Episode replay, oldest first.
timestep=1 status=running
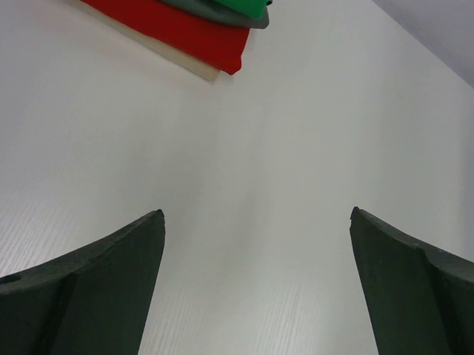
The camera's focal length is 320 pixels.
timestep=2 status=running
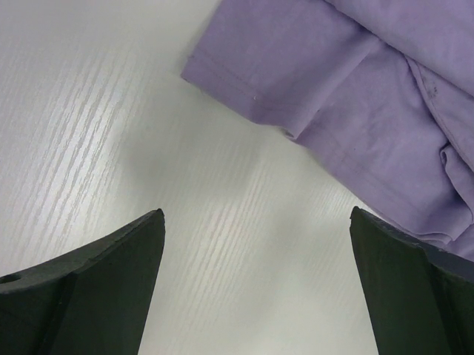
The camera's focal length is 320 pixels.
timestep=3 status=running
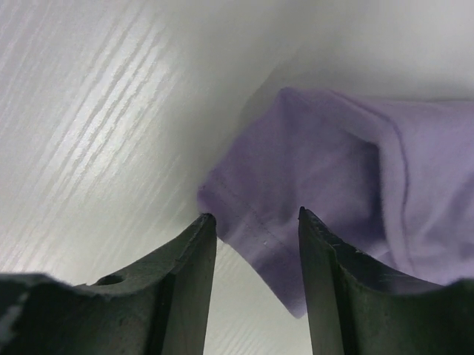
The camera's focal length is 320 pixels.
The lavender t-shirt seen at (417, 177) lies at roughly 5.5 in from the camera.
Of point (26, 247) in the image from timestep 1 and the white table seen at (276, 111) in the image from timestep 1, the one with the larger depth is the white table seen at (276, 111) in the image from timestep 1.
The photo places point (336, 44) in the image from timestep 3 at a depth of 5.2 in.
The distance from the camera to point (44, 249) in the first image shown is 11.1 in.
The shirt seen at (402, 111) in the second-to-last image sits 9.4 in from the camera.
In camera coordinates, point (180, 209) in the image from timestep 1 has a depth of 13.2 in.
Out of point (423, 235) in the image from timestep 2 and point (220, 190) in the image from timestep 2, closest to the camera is point (220, 190) in the image from timestep 2.
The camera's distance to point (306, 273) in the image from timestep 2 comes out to 9.8 in.
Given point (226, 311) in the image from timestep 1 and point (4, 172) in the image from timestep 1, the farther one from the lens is point (226, 311) in the image from timestep 1.
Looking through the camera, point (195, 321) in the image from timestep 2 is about 9.2 in away.
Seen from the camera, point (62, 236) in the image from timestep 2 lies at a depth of 8.0 in.
